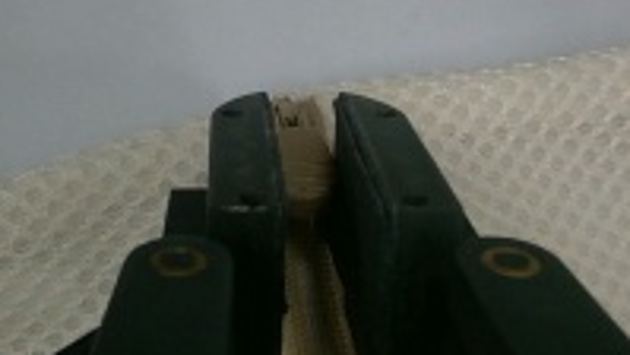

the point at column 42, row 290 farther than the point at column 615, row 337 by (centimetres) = 5.5
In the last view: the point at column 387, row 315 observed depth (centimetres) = 7.7
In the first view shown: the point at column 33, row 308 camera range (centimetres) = 11.6
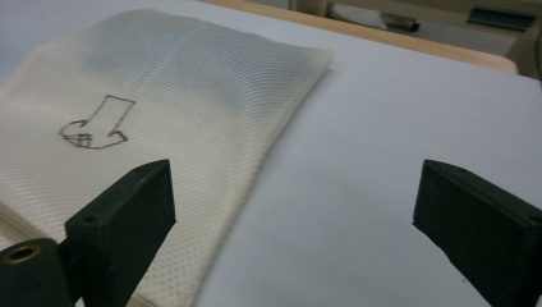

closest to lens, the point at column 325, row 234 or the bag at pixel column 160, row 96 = point at column 325, row 234
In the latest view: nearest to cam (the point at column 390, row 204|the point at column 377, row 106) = point at column 390, row 204
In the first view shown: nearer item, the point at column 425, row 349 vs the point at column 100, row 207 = point at column 425, row 349
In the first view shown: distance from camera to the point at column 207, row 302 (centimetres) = 6.4
